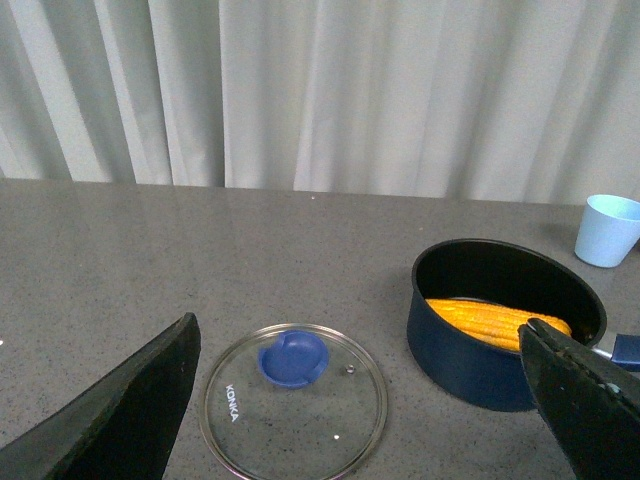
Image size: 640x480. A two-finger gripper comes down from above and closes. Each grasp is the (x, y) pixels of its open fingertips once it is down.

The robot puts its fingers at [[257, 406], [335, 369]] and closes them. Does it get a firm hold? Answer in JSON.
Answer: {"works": true}

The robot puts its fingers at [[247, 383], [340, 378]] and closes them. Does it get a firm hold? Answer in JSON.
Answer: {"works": true}

